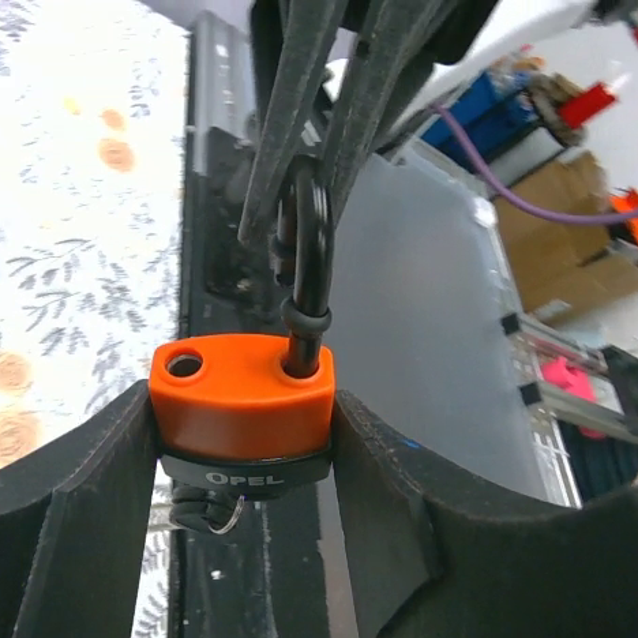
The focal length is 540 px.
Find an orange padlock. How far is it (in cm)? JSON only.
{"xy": [243, 426], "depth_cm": 12.5}
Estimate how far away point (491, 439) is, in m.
0.623
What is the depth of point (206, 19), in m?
0.625
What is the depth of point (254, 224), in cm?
11.2
